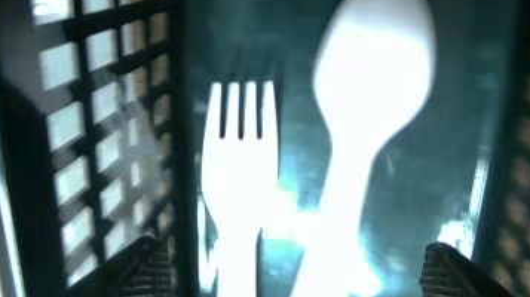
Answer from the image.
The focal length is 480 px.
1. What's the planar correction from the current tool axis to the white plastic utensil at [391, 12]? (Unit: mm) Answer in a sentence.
Before approaching the white plastic utensil at [391, 12], the arm must first move 29 millimeters to the right and 36 millimeters up.
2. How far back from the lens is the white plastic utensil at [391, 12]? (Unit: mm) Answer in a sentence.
By my estimate, the white plastic utensil at [391, 12] is 142 millimeters from the camera.
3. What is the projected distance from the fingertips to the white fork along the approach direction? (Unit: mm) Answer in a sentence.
The gripper's remaining advance to be level with the white fork is 69 millimeters.
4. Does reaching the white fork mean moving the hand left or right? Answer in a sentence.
In the photo, the white fork is found to the left of the gripper.
